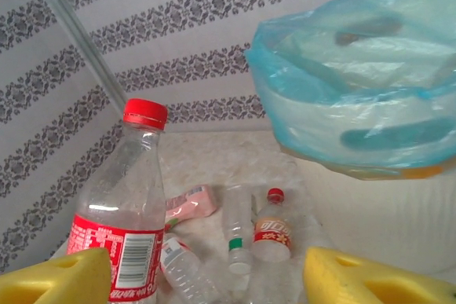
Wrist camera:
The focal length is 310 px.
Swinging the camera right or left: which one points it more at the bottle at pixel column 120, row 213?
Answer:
left
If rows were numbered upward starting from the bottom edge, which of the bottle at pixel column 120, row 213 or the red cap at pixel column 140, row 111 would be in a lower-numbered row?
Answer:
the bottle
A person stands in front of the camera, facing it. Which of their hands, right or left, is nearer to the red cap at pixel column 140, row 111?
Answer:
right
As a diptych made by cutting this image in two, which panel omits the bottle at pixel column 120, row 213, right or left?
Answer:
right
